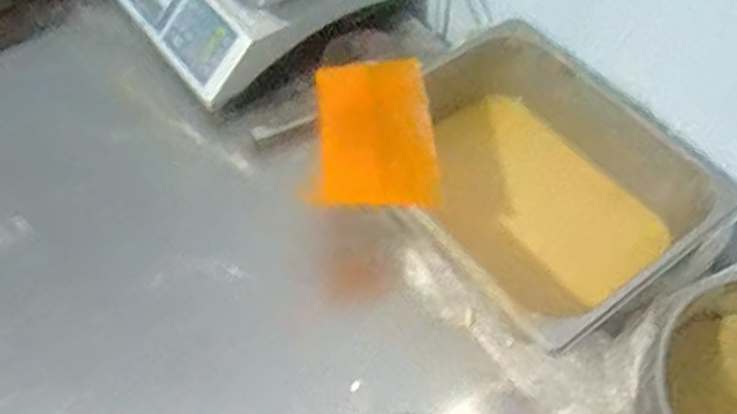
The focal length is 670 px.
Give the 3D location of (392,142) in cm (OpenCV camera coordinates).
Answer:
(2.3, -6.2, 64.5)

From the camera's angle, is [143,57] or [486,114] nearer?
[486,114]

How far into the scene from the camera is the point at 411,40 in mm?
925

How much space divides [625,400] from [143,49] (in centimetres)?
74.5

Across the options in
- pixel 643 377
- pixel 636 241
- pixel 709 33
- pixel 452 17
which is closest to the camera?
pixel 643 377

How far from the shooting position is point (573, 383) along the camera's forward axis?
616 millimetres

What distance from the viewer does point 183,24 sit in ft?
2.837

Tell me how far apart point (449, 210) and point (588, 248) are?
0.516 feet

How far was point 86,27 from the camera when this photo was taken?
3.056ft

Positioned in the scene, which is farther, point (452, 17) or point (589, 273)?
point (452, 17)

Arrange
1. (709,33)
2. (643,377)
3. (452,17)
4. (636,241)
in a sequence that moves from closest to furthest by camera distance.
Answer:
1. (643,377)
2. (636,241)
3. (709,33)
4. (452,17)

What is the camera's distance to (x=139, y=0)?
0.859m

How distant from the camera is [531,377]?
0.624m

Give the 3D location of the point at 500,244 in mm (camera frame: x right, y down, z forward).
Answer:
(145, 42, 735)

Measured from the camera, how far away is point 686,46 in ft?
2.585

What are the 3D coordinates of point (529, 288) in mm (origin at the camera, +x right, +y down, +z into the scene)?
(173, 88, 719)

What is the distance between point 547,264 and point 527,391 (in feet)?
0.495

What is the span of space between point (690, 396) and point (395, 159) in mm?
348

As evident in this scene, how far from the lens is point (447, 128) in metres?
0.797

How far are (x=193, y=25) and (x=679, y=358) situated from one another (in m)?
0.683

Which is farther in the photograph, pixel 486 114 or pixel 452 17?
pixel 452 17

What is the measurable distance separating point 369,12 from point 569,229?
397 mm

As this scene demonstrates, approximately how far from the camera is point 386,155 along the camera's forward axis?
650 millimetres
